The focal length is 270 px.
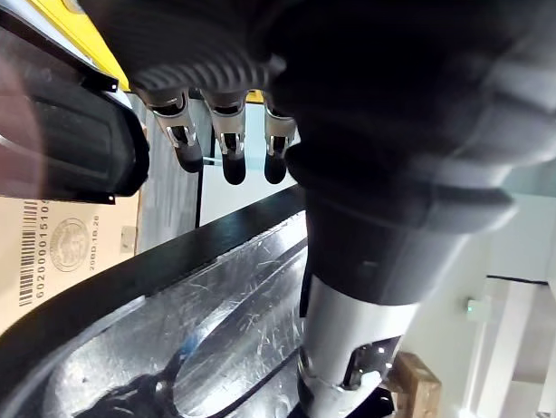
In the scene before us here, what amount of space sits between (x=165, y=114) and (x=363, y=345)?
139 millimetres

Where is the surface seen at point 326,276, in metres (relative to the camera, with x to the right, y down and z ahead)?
(0.014, 0.020, 0.080)

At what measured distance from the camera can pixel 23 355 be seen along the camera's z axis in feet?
0.24

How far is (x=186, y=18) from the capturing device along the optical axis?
0.214 ft

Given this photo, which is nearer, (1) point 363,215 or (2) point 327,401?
(1) point 363,215

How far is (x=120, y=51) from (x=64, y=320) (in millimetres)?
80

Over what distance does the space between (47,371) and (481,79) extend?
12.2 centimetres

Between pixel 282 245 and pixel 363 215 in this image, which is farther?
pixel 282 245

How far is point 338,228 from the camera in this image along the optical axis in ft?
0.23

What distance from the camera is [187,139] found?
163mm

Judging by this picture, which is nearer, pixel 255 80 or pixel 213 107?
pixel 255 80

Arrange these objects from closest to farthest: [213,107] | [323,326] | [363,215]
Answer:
[363,215] < [323,326] < [213,107]

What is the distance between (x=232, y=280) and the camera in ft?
0.47

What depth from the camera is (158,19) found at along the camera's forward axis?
2.63 inches

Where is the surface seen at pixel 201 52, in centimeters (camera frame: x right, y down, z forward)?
(-2.0, -4.1, 7.5)

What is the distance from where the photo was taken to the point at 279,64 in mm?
64

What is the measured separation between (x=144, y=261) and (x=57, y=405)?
0.201 feet

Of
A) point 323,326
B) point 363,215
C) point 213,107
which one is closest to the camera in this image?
point 363,215

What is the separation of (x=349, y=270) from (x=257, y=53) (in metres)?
0.06

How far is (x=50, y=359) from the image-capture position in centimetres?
7.7

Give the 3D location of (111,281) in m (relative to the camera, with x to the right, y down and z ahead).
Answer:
(-0.056, 0.025, 0.094)

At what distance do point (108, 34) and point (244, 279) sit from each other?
0.371ft

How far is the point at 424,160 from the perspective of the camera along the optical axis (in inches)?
2.01
